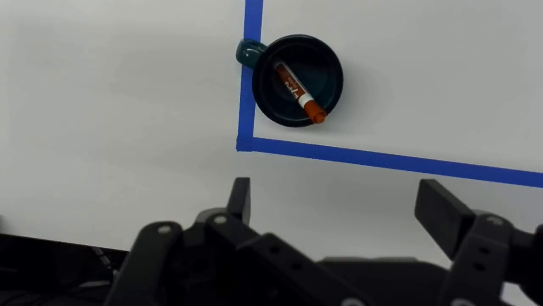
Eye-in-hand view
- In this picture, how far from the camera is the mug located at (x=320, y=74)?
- 41.4 centimetres.
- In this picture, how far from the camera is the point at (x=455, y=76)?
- 41.0 centimetres.
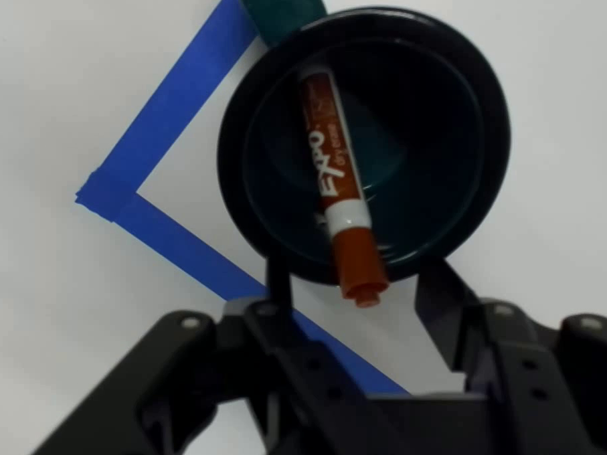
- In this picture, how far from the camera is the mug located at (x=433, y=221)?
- 20.2 centimetres.
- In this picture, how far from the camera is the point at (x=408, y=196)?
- 23.0 centimetres.
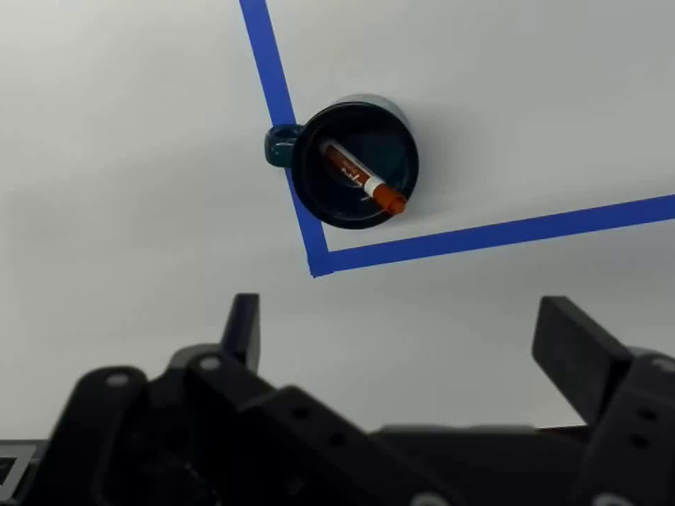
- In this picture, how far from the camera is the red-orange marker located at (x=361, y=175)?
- 42.6 centimetres.
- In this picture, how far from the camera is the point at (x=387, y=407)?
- 61.7 centimetres.
